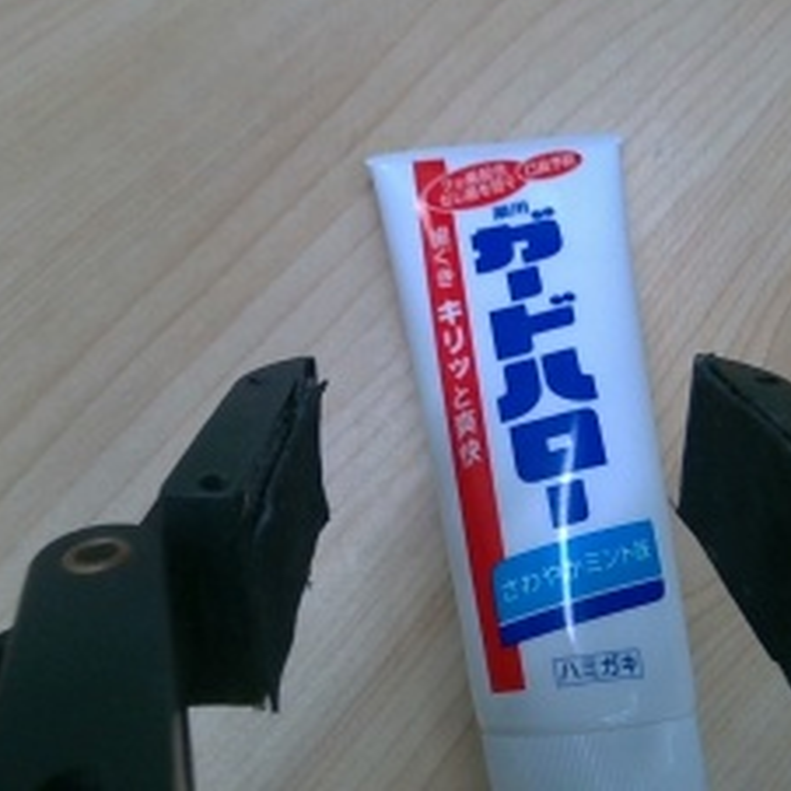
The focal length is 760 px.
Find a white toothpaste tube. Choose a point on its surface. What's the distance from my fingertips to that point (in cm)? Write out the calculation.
Where the fingertips would meet: pixel (491, 384), depth ≈ 11.2 cm
White toothpaste tube: pixel (502, 215), depth ≈ 16.9 cm
Forward = object depth - fingertip depth = 16.9 - 11.2 = 5.7 cm
Right of the fingertips ≈ 0.7 cm
Down from the fingertips ≈ -3.7 cm
Straight-line distance = √(forward² + right² + down²) = √(5.7² + 0.7² + (-3.7)²) = 6.8 cm
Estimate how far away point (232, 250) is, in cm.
18.8
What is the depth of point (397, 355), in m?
0.180
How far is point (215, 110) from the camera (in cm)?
19.8
